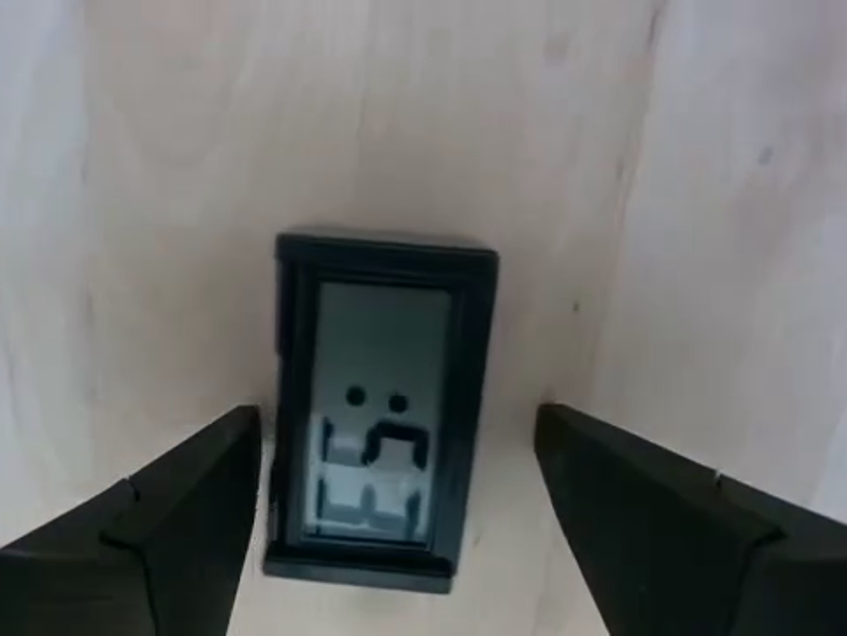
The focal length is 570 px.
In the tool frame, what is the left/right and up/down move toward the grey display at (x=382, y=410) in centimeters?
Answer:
0.4 left; 0.8 up
